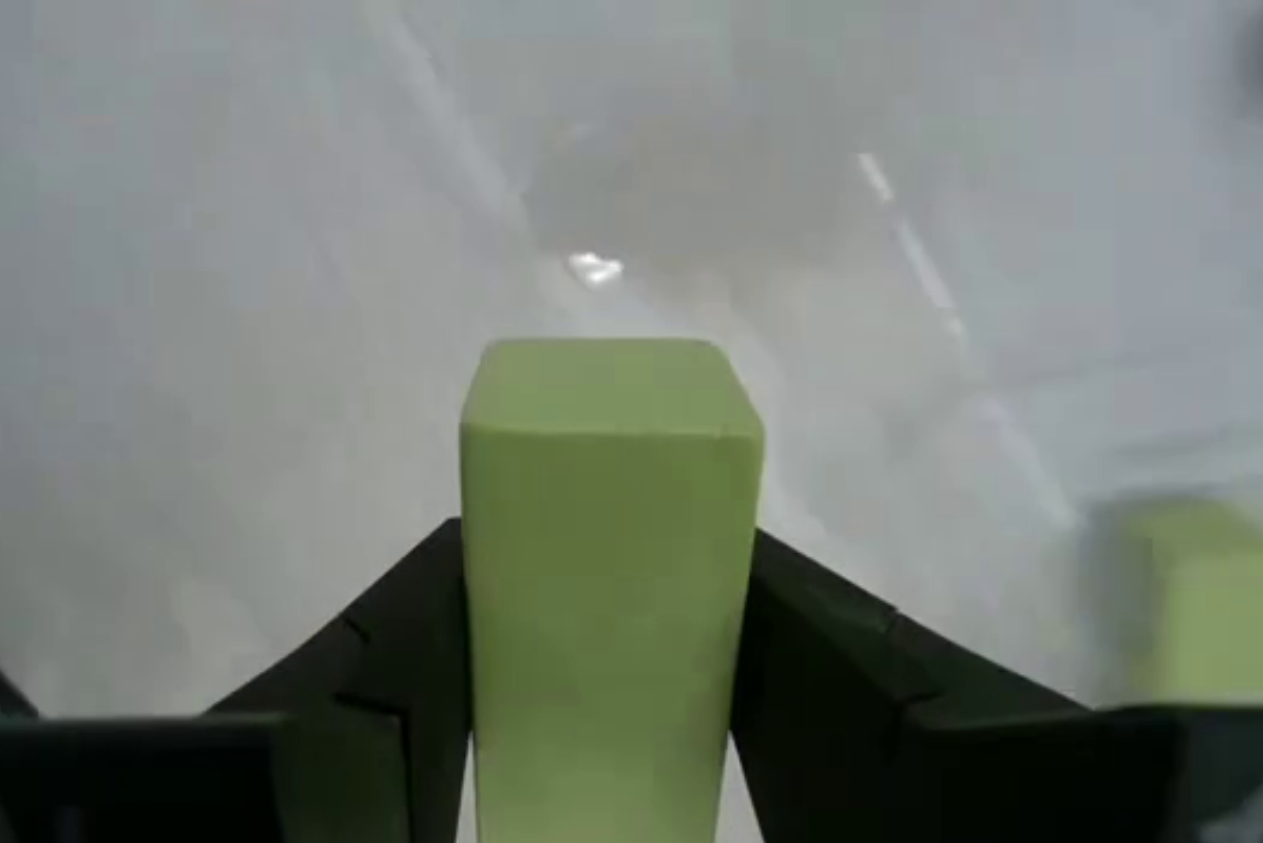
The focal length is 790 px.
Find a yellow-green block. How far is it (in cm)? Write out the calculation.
Location: (611, 421)
Opposite edges: (469, 601), (743, 601)
Size in the image = 743 - 469 = 274 px
Real size ≈ 2.9 cm
Depth = focal length * real size / size in the image = 790 * 2.9 / 274 = 8.4 cm
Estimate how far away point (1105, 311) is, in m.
0.23
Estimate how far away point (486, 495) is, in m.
0.08
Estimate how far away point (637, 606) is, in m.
0.08
